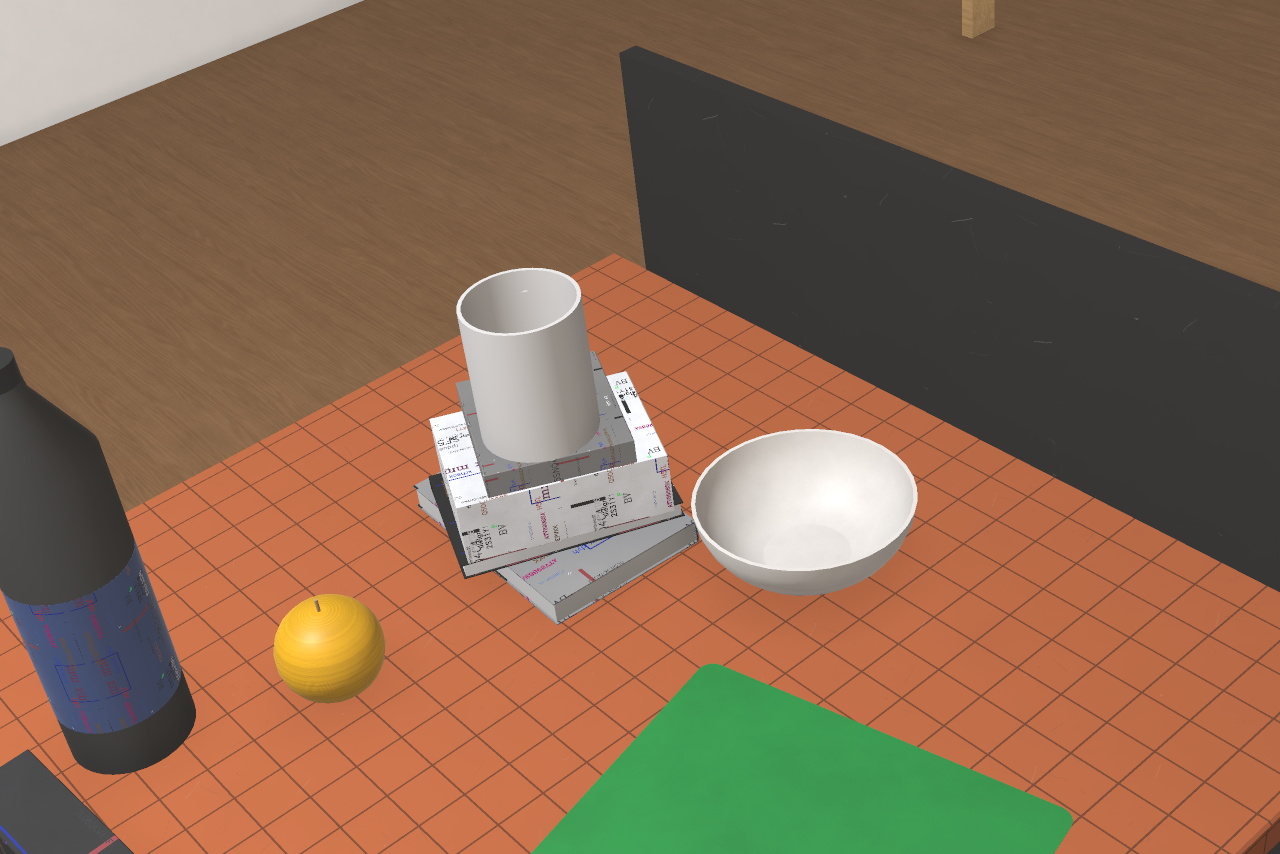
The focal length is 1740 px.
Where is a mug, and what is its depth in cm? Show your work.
Pixel: (529, 368)
Endpoints: (512, 270), (550, 459)
Size in the image = √((550 − 512)² + (459 − 270)²) = 193 px
True size ≈ 13.8 cm
Depth = focal length × true size ÷ size in the image = 1740 × 13.8 ÷ 193 = 124.4 cm
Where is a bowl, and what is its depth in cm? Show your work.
Pixel: (805, 510)
Endpoints: (692, 512), (914, 512)
Size in the image = 914 − 692 = 222 px
True size ≈ 16.1 cm
Depth = focal length × true size ÷ size in the image = 1740 × 16.1 ÷ 222 = 126.2 cm
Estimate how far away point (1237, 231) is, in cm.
316.5
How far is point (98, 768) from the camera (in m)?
1.181
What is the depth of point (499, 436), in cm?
123.1
